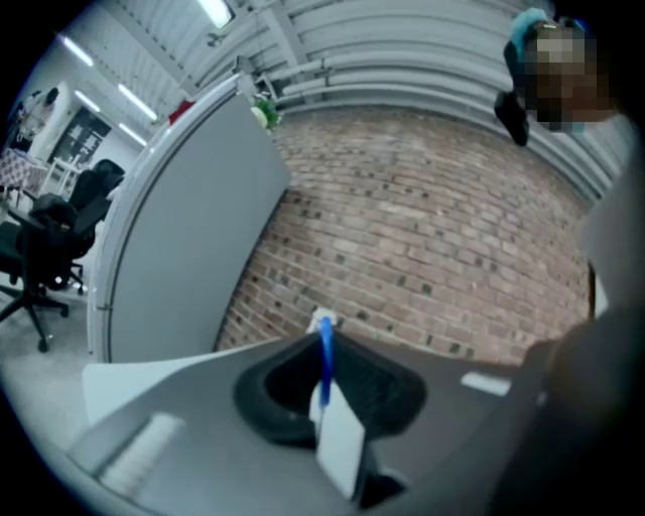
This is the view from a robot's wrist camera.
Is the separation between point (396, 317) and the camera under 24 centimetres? No
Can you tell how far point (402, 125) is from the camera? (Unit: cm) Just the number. 75.3
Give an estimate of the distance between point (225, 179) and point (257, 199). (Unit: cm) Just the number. 17.6
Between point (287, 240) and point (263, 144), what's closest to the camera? point (263, 144)
